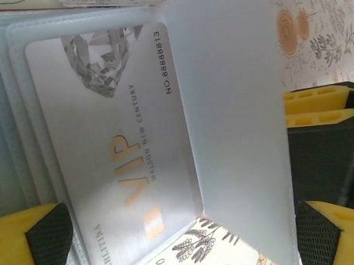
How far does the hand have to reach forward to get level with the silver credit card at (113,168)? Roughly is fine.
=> Roughly 16mm.
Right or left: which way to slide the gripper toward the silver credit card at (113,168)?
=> Left.
